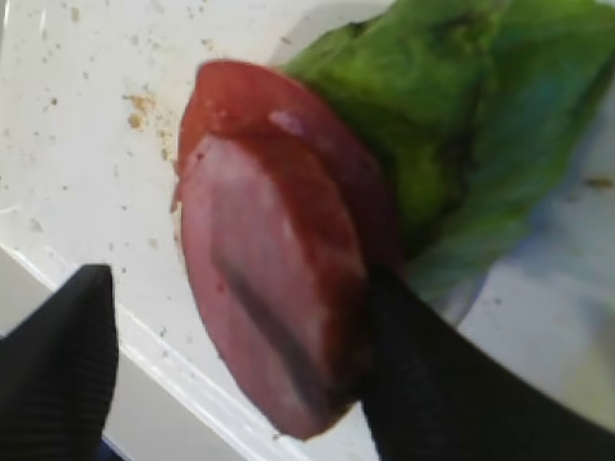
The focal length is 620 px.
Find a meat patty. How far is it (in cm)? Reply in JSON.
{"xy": [277, 272], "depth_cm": 11.0}
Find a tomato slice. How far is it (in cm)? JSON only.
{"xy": [240, 97], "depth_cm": 13.6}
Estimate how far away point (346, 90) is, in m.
0.128
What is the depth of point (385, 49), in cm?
12.1
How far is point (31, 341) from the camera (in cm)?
8.8
